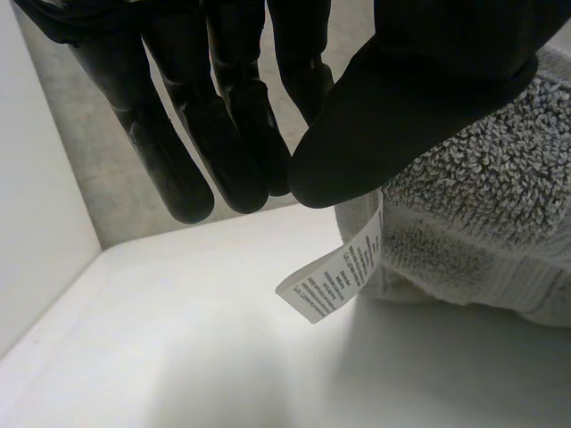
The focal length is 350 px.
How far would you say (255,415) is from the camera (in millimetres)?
233

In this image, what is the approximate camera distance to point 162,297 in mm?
425

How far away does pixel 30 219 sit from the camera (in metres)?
0.484

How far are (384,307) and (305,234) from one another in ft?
0.767

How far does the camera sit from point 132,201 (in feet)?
2.237

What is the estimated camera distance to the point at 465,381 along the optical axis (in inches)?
9.10

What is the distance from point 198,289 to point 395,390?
267 millimetres

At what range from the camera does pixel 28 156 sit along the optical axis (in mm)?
516

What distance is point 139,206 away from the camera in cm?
68.7

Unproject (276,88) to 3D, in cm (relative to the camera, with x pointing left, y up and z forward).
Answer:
(1.9, 24.4, 66.3)

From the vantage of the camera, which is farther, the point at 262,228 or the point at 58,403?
the point at 262,228

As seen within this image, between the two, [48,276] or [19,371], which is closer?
[19,371]

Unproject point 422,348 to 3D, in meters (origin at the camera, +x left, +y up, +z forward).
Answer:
(-0.104, -0.101, 0.267)

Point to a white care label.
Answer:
(335,276)

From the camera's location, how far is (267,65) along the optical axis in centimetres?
64.9

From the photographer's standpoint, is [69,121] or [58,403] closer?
[58,403]

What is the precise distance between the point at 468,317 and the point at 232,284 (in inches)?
10.07

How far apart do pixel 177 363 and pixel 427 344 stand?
0.206m
